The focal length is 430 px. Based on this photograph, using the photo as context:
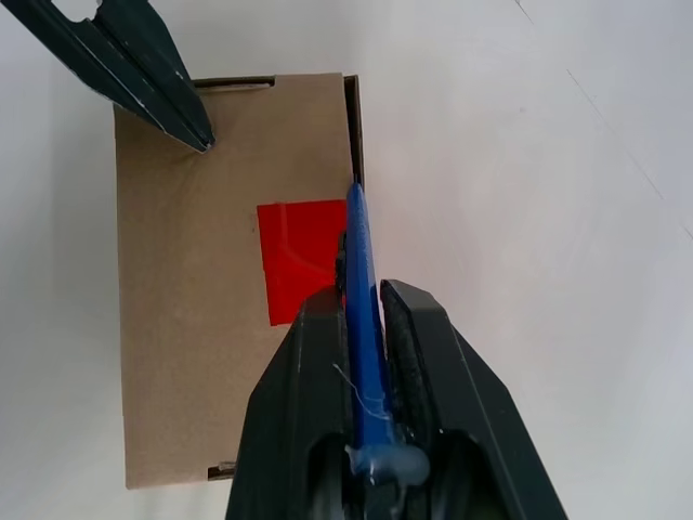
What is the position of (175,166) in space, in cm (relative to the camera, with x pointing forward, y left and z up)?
(14.4, 5.5, 3.1)

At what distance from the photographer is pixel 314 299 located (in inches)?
3.21

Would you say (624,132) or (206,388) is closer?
(206,388)

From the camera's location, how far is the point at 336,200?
144mm

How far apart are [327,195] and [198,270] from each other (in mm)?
49

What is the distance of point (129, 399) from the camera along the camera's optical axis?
0.421 ft

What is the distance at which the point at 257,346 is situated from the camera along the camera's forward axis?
0.133 meters

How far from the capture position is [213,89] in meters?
0.149

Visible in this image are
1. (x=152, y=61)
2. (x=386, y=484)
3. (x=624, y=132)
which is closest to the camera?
(x=386, y=484)

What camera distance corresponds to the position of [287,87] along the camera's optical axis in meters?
0.150

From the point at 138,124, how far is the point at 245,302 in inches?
2.88

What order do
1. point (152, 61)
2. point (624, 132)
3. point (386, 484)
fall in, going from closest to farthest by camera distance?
1. point (386, 484)
2. point (152, 61)
3. point (624, 132)

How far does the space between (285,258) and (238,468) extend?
89mm

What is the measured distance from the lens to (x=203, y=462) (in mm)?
127

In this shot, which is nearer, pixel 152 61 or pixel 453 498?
pixel 453 498

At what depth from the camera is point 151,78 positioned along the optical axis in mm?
128

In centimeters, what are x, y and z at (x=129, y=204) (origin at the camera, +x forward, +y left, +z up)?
(14.0, 6.9, 1.8)

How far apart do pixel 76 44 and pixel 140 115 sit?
2.3 centimetres

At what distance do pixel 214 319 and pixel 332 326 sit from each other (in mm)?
73

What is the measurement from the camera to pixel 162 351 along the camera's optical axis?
13.1cm

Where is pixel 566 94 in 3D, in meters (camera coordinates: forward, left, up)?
(0.245, -0.133, 0.096)

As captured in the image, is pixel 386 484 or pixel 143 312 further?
pixel 143 312

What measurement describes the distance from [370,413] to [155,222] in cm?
10.6
